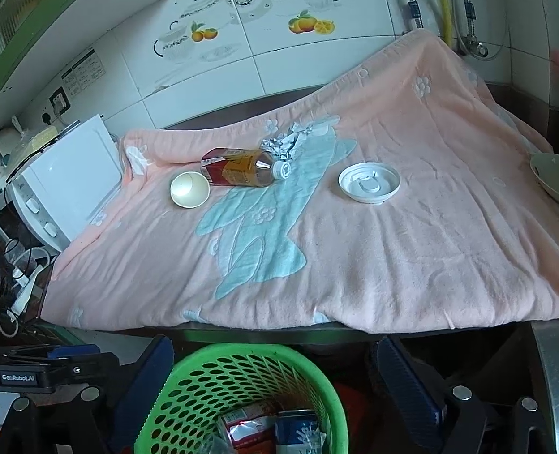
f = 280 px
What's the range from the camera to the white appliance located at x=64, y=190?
48.8 centimetres.
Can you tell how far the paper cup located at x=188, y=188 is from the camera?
49.7 centimetres.
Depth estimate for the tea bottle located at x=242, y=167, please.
46.7 centimetres.
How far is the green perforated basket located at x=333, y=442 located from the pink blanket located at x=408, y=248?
23.1 centimetres.
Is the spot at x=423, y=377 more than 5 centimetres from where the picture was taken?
Yes.
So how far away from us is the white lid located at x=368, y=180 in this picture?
41.1 centimetres.
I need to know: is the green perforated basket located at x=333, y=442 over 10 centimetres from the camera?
Yes.
